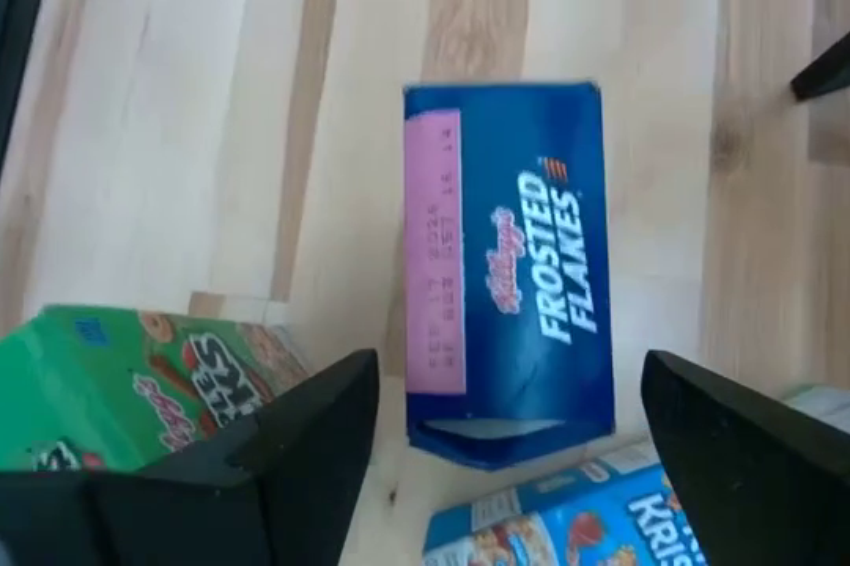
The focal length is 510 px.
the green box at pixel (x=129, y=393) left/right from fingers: Left by 8 cm
